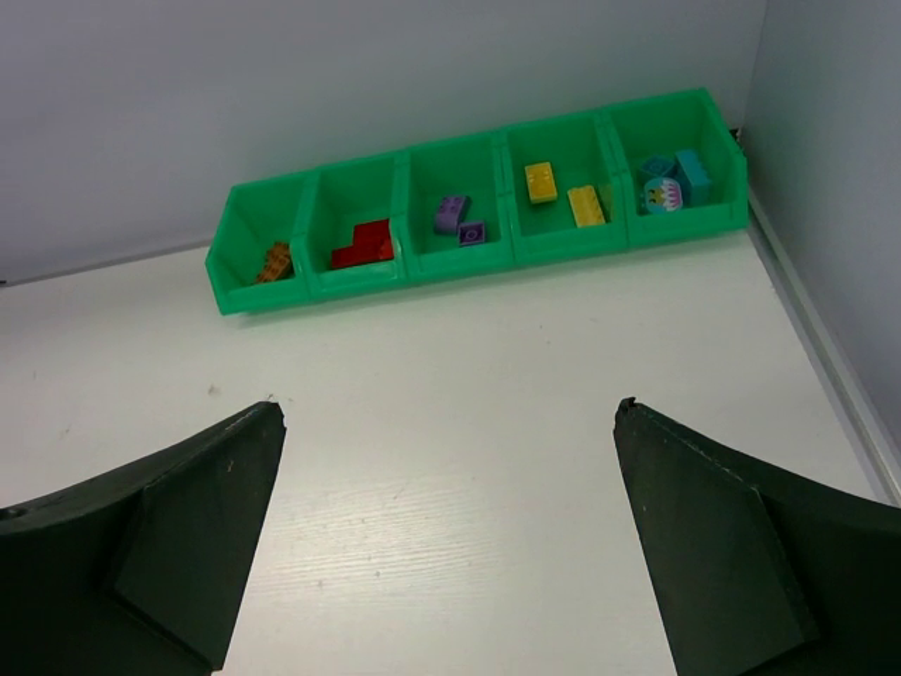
The estimated length of the green tray located at (311, 210) is 0.601 m.
From the viewpoint of this photo, the purple brick located at (452, 210) is 0.693 m away.
The camera is separated from the green tray located at (311, 210) by 0.663 m.
